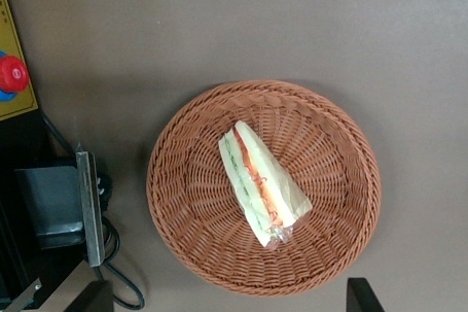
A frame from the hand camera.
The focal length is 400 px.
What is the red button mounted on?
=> a yellow panel
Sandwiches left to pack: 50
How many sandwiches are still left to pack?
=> 50 sandwiches
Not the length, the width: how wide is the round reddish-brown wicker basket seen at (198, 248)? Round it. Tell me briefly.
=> 29 centimeters wide.
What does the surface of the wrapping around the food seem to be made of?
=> clear plastic
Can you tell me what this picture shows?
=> A wrapped sandwich lies in a round woven basket on a grey surface, with a red button on a yellow panel and some black equipment with a cable at the left.
